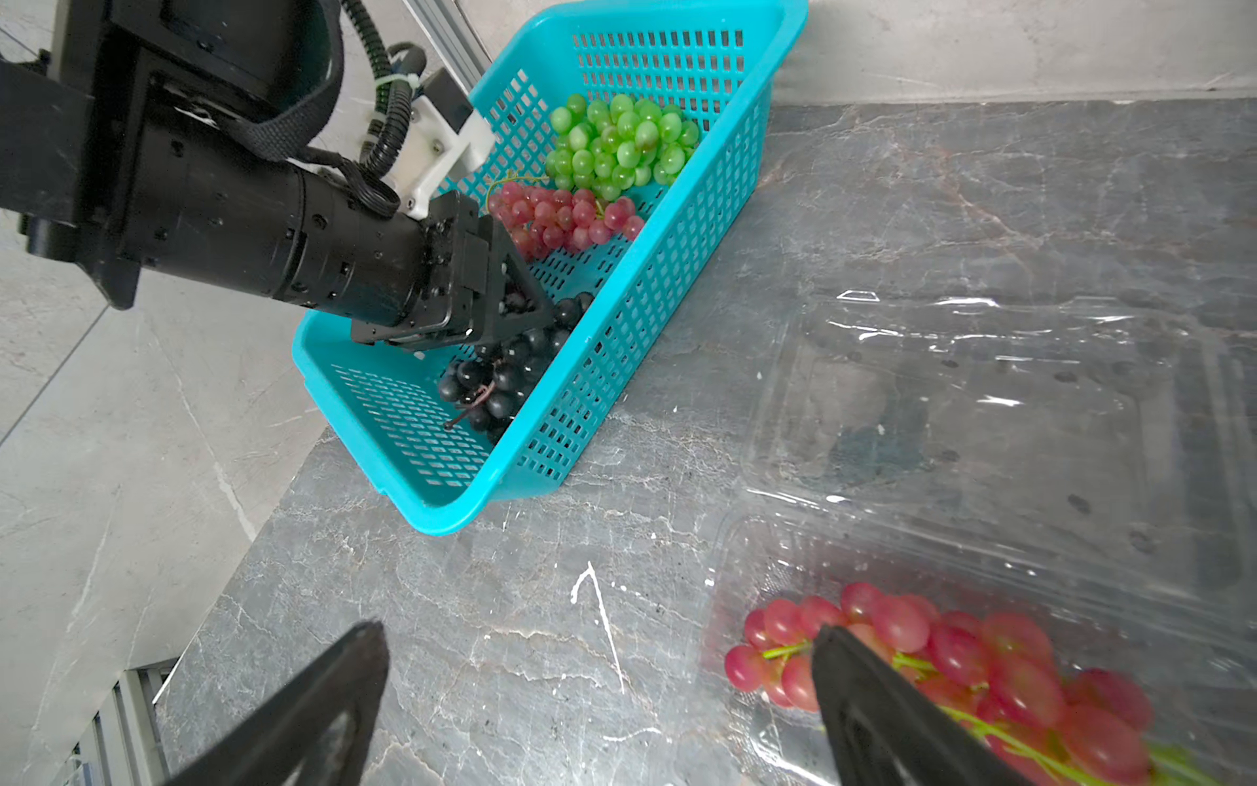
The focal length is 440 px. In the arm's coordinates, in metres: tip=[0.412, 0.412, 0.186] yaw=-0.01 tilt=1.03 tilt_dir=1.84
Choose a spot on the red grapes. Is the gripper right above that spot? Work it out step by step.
Red grapes: at (903, 627)
Spot straight below the gripper: (732, 651)
Gap right in the picture ≈ 0.070 m
Gap up in the picture ≈ 0.008 m
Picture right, in the arm's axes = (cos(yaw), sin(yaw)) = (cos(-0.01), sin(-0.01)) = (1.000, -0.010)
Picture up, in the arm's axes = (-sin(yaw), cos(yaw)) = (0.010, 1.000)
Move = gap right × picture right + gap up × picture up = 0.070 × (1.000, -0.010) + 0.008 × (0.010, 1.000) = (0.070, 0.007) m
New position = tip + move = (0.412, 0.412) + (0.070, 0.007) = (0.482, 0.419) m
Length of the move = √(0.070² + 0.007²) = 0.070 m
Lined up (within 0.02 m)? 0.070 ≥ 0.02, so no
